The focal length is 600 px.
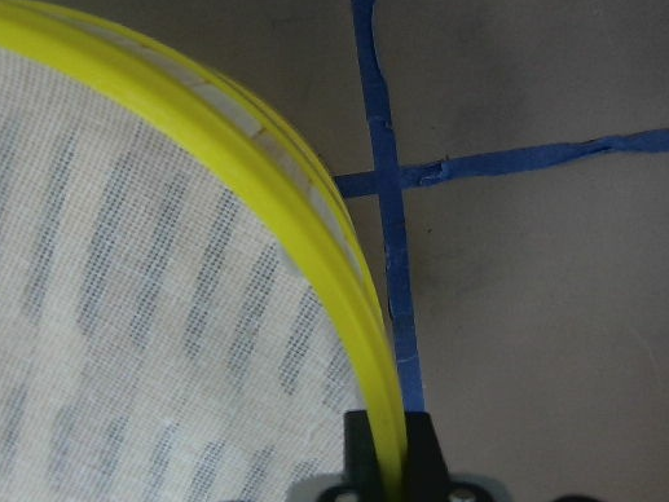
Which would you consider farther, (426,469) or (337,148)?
(337,148)

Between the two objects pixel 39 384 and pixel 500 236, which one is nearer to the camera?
pixel 39 384

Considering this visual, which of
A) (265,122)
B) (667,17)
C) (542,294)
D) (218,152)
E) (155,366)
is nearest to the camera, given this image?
(218,152)

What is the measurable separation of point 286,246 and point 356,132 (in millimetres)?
134

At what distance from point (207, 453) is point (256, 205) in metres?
0.095

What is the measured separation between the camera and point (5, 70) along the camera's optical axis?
0.466 feet

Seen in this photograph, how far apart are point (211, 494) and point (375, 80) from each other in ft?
0.530

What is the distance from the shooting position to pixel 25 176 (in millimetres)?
156

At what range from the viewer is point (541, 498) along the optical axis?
30.0 centimetres

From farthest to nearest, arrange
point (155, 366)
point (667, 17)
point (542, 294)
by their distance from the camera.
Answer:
1. point (542, 294)
2. point (667, 17)
3. point (155, 366)

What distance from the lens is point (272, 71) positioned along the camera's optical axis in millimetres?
239

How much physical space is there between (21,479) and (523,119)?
0.220 meters

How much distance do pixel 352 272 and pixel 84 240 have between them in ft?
0.257

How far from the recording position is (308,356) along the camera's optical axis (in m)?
0.164

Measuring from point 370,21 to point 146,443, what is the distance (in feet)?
0.561

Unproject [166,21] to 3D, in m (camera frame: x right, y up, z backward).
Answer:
(-0.066, 0.090, -0.233)

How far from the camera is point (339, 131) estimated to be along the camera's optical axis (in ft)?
0.806

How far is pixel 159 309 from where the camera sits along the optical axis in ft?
0.551

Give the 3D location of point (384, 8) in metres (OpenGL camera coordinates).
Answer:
(0.020, 0.095, -0.232)

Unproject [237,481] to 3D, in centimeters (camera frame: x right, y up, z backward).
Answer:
(-2.9, -6.8, -18.1)

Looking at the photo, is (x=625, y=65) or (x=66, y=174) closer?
(x=66, y=174)

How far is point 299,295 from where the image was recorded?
0.159m

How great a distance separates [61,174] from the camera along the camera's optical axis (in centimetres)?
15.5
